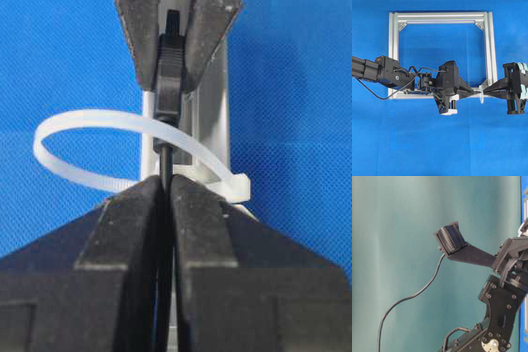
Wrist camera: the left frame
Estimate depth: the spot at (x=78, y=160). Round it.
Close to 9 inches.
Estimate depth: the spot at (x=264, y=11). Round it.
Close to 10 inches.
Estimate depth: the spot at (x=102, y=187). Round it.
Close to 7 inches.
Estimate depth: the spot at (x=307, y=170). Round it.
Close to 9 inches.
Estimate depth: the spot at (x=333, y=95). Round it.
Close to 9 inches.
